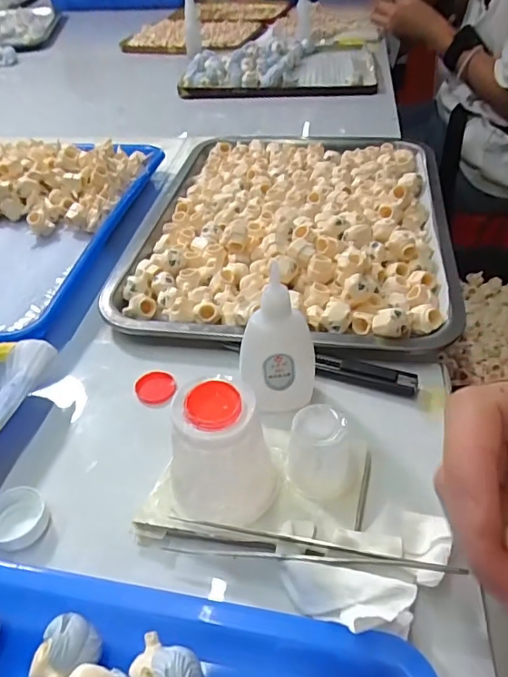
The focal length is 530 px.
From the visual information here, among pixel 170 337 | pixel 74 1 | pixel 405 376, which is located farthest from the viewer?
pixel 74 1

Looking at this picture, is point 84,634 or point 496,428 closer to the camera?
point 496,428

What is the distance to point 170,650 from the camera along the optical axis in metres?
0.207

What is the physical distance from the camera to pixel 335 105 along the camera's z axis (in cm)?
78.8

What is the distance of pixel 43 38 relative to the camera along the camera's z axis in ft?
3.391

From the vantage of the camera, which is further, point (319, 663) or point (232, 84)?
point (232, 84)

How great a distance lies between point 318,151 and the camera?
1.894 ft

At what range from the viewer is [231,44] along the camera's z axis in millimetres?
931

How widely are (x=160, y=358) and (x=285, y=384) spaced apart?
0.100 metres

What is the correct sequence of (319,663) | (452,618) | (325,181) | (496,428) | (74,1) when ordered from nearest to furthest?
(496,428) → (319,663) → (452,618) → (325,181) → (74,1)

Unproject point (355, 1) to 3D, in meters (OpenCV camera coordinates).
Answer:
(0.241, -0.804, 1.252)

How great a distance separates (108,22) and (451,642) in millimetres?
1297

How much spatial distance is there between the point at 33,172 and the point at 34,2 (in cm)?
110.3

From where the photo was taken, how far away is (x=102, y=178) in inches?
19.88

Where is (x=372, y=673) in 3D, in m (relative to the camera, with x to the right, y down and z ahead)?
(0.044, 0.126, 0.197)

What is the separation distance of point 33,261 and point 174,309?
158 mm

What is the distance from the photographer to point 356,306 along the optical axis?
1.214ft

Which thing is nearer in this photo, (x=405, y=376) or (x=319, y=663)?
(x=319, y=663)

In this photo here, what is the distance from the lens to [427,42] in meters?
0.909

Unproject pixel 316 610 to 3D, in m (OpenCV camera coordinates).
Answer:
(0.027, 0.116, 0.225)

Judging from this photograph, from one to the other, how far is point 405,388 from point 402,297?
8.0 cm

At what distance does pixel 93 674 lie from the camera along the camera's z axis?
0.644ft

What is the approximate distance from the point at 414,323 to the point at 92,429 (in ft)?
0.726
